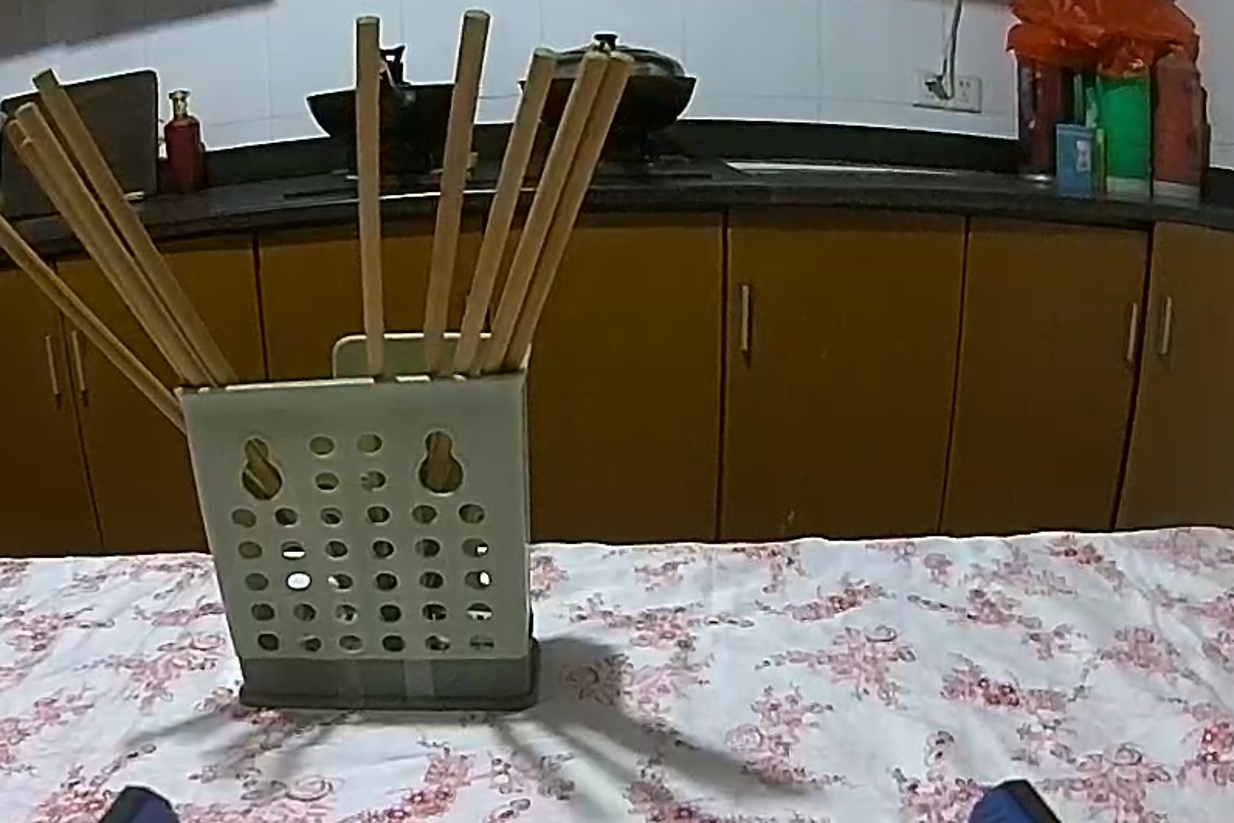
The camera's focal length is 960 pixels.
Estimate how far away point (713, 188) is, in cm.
142.6
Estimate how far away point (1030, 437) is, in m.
1.596
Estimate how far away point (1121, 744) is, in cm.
35.0
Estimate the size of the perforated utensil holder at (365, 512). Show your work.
Actual size ≈ 15.7 cm
Edge pixels: (351, 336), (365, 707)
Apparent size = √((365 - 351)² + (707 - 336)²) = 371 px
